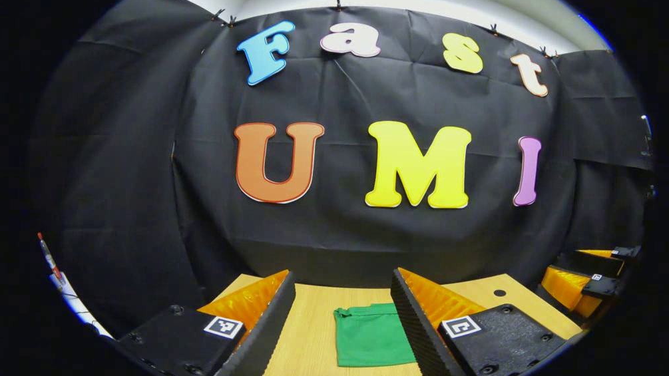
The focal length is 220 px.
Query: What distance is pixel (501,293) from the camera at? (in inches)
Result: 19.3
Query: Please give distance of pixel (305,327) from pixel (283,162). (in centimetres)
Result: 55.3
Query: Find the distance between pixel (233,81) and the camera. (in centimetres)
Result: 65.7
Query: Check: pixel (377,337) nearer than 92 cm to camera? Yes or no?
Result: Yes.
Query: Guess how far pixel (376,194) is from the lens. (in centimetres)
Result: 63.5
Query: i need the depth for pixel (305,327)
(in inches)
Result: 17.0
